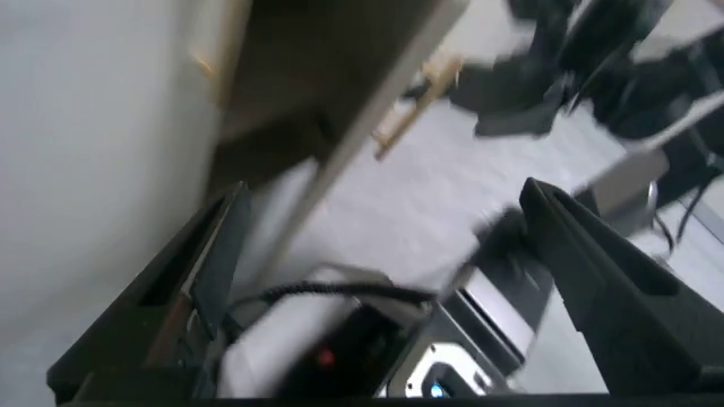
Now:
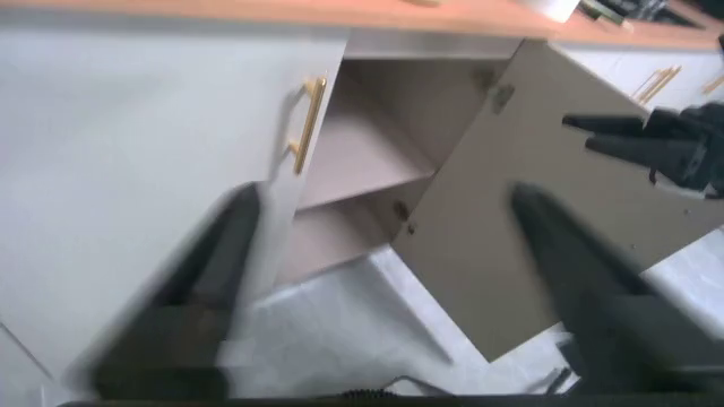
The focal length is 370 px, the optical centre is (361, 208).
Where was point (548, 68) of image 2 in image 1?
out of view
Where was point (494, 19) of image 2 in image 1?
out of view
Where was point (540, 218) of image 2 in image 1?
on the gripper
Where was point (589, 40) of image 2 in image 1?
out of view
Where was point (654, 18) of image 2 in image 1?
out of view
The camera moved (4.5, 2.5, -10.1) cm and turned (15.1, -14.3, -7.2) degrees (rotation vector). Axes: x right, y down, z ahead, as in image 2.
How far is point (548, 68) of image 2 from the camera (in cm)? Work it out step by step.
Match in image 1: out of view, so can't triangulate
Depth ≈ 62.0 cm
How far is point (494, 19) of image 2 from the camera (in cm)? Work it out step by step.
Match in image 1: out of view, so can't triangulate
Depth ≈ 51.4 cm
